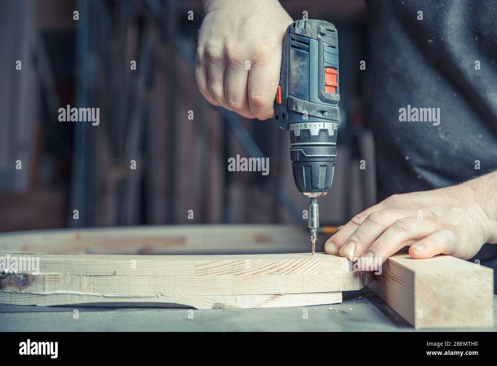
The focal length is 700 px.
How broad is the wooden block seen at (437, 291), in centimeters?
6.7 cm
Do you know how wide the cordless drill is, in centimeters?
6.9 cm
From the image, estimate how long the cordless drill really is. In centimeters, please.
26.2 cm
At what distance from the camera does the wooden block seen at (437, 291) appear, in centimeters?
63.7 cm
